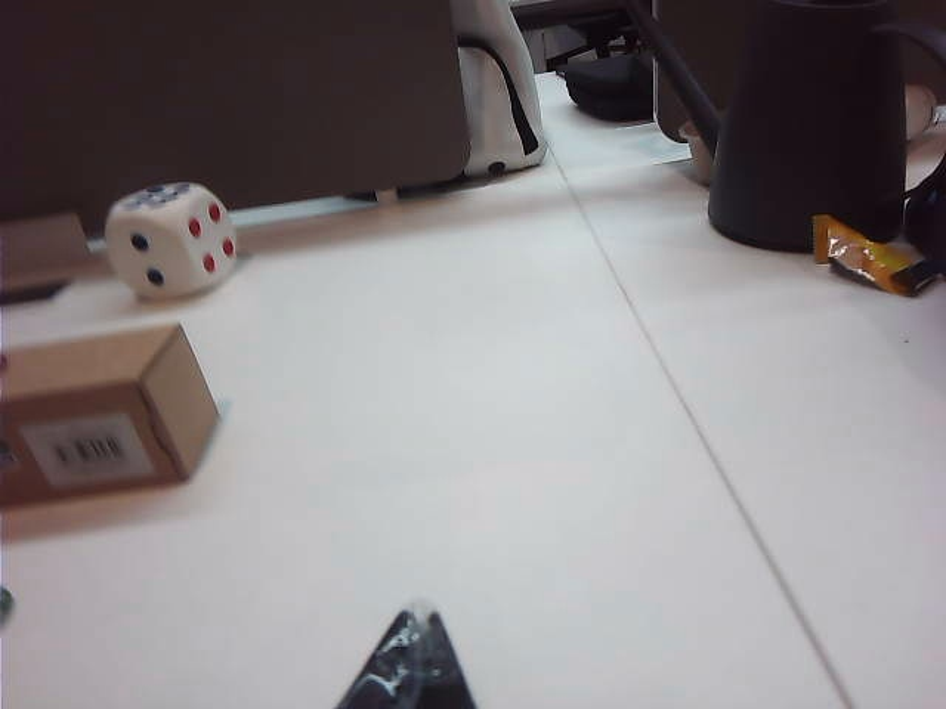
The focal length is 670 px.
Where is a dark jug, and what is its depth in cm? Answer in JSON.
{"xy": [821, 124], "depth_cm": 46.8}
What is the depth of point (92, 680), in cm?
27.4
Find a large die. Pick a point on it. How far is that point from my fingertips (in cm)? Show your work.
Where the fingertips would meet: at (418, 613), depth ≈ 9.6 cm
Large die: at (170, 238), depth ≈ 57.6 cm
Forward = object depth - fingertip depth = 57.6 - 9.6 = 48.0 cm
Right of the fingertips ≈ -25.6 cm
Down from the fingertips ≈ -13.4 cm
Total distance = sqrt(forward^2 + right^2 + down^2) = sqrt(48.0^2 + (-25.6)^2 + (-13.4)^2) = 56.0 cm
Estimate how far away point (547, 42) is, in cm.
351.9
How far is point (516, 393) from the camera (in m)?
0.40
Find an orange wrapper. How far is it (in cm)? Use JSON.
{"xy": [872, 256], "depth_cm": 45.5}
